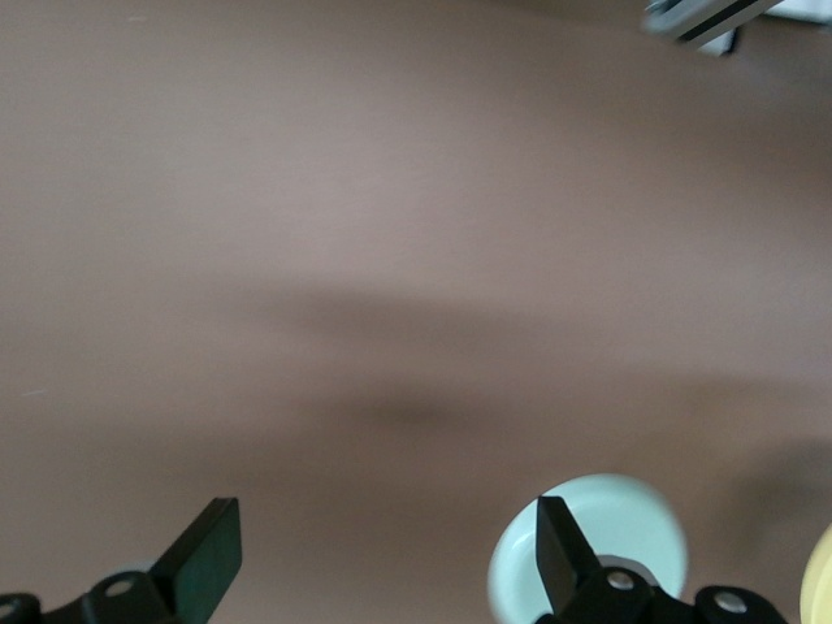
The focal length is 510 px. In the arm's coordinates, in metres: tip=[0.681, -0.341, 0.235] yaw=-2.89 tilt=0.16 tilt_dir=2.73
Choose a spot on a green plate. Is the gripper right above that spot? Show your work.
Green plate: pixel (629, 520)
Where the gripper would land: (367, 340)
Gap right in the image ≈ 0.227 m
Gap up in the image ≈ -0.174 m
Image right, in the arm's axes = (cos(yaw), sin(yaw)) = (cos(-2.89), sin(-2.89)) = (-0.969, -0.249)
Image up, in the arm's axes = (-sin(yaw), cos(yaw)) = (0.249, -0.969)
Move = gap right · image right + gap up · image up = 0.227 · (-0.969, -0.249) + (-0.174) · (0.249, -0.969) = (-0.263, 0.112) m
Target = tip + move = (0.681, -0.341) + (-0.263, 0.112) = (0.418, -0.229) m
Distance to move = √((-0.263)² + 0.112²) = 0.286 m
Lined up (within 0.02 m)? 0.286 ≥ 0.02, so no
